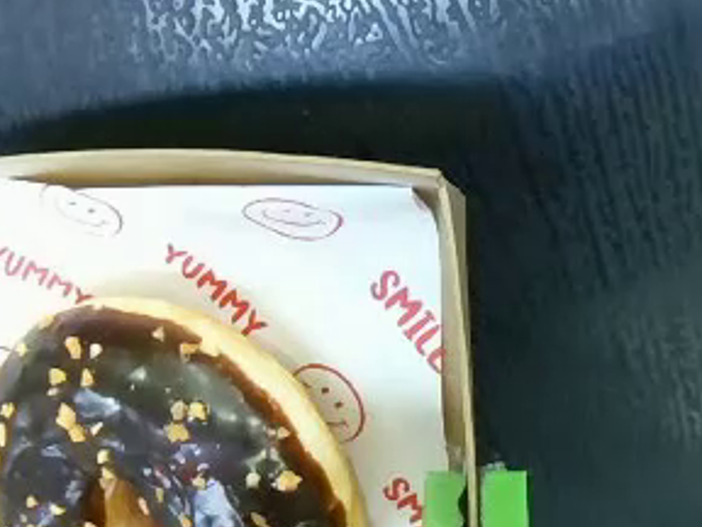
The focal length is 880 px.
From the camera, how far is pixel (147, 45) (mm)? 179mm
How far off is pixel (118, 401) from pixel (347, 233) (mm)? 53mm
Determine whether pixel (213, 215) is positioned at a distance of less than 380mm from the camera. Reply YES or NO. YES
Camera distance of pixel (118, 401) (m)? 0.157m
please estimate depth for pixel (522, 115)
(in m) 0.170m
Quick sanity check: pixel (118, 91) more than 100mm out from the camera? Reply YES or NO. YES
